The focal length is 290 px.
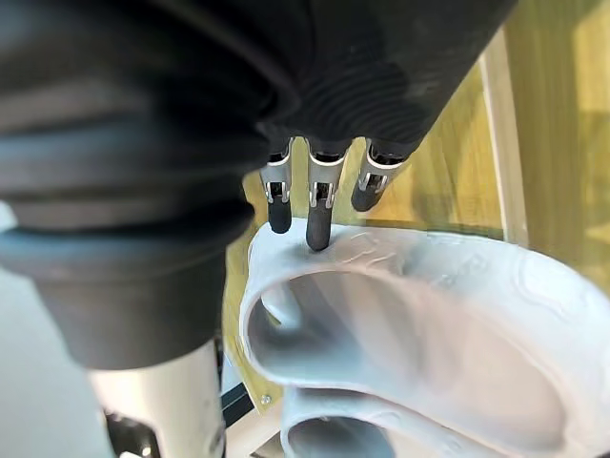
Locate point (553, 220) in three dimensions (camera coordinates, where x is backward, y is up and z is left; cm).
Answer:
(-21.2, 1.3, -19.0)

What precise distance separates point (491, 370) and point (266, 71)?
138mm

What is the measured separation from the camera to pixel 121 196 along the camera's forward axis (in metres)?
0.042

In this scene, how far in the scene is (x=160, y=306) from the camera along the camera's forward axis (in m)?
0.051

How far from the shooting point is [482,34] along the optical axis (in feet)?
0.176

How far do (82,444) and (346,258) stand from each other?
300 mm

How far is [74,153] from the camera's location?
0.038 metres

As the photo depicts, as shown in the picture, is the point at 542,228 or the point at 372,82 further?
the point at 542,228

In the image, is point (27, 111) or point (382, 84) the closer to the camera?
point (27, 111)

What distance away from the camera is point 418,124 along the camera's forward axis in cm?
7.9

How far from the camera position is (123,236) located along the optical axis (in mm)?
45

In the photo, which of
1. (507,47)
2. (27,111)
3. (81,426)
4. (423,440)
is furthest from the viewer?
(81,426)

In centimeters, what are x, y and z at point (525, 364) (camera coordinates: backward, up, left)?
(-11.0, -4.9, -8.8)

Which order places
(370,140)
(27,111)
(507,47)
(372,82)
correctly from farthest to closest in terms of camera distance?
1. (507,47)
2. (370,140)
3. (372,82)
4. (27,111)

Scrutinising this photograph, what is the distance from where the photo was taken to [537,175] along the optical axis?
206 mm

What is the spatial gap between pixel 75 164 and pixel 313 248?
0.133 m

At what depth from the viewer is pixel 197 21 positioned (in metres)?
0.037

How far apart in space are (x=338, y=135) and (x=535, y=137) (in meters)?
0.198

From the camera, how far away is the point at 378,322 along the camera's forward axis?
0.156 m

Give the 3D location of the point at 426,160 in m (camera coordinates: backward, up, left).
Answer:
(-0.166, 0.045, -0.075)

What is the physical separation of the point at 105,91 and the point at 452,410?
165 mm

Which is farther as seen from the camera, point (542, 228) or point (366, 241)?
point (542, 228)

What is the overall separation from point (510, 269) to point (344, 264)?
0.072 metres
